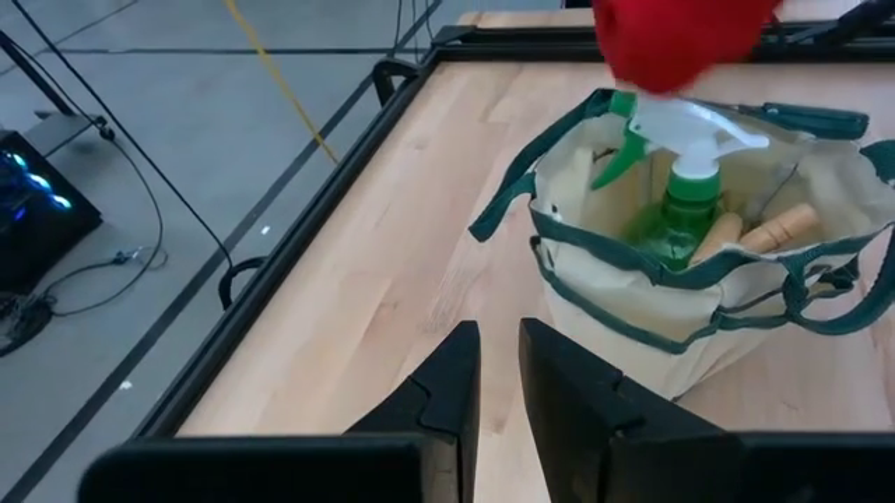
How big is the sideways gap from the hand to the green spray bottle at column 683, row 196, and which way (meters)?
right by 0.141
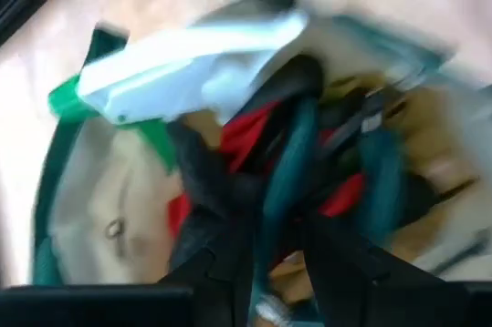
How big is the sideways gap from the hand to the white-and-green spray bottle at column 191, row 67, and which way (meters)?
left by 0.030
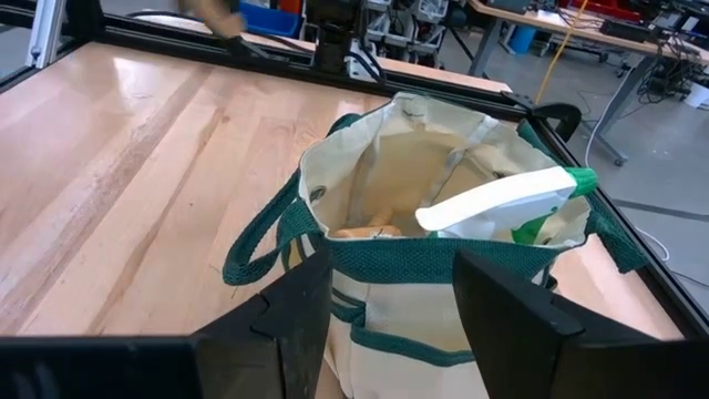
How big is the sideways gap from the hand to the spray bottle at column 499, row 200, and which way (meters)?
right by 0.056
